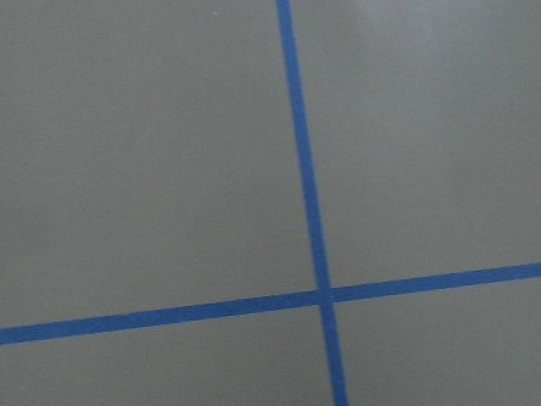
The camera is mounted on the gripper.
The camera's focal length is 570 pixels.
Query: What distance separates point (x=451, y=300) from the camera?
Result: About 39.9 cm.
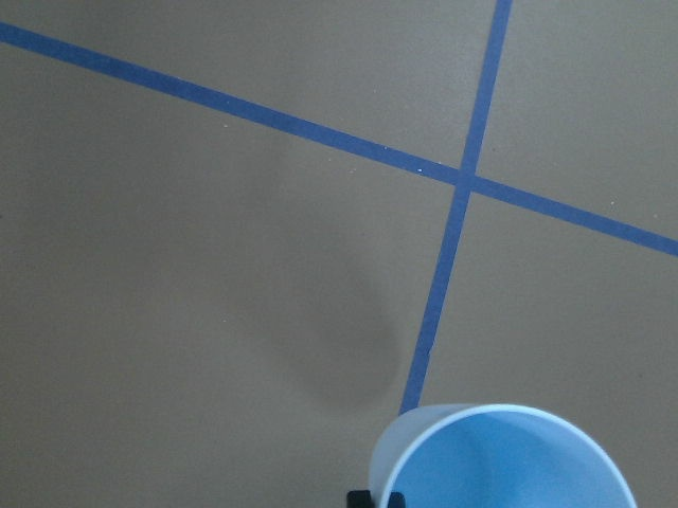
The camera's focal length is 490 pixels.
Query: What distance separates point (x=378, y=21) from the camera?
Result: About 28.6 cm.
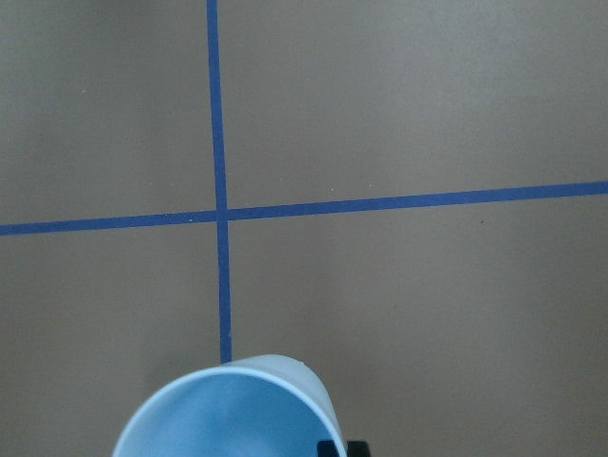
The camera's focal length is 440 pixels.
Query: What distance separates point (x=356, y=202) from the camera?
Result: About 37.0 cm.
